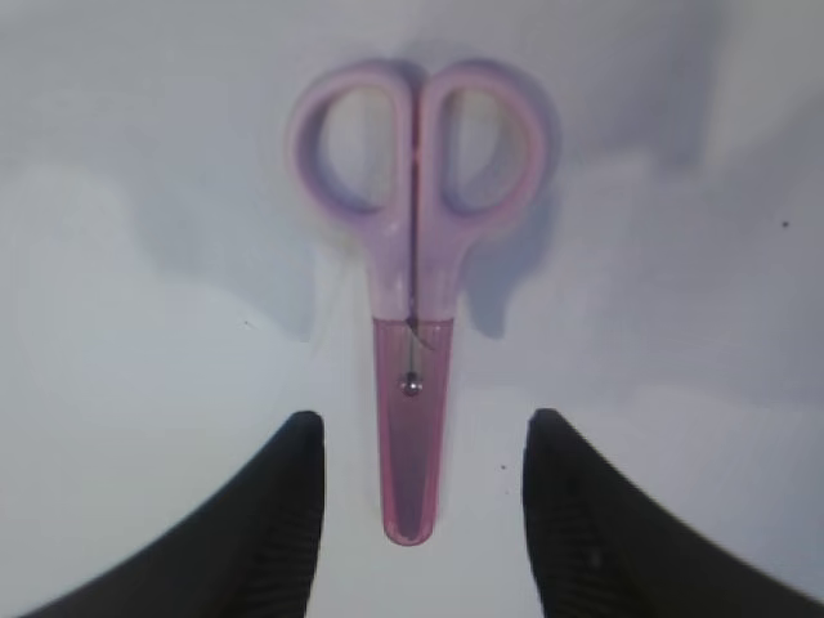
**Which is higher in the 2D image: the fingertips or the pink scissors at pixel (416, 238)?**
In the 2D image, the pink scissors at pixel (416, 238) appears higher than the fingertips.

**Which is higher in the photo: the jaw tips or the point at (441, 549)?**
The jaw tips are higher in the photo.

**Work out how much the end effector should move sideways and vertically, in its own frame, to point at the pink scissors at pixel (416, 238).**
The gripper should go 2 mm left and 33 mm up.

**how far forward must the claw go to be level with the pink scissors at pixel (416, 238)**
Roughly 34 mm ahead of the tips.

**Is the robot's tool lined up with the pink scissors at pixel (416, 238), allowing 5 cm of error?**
Yes

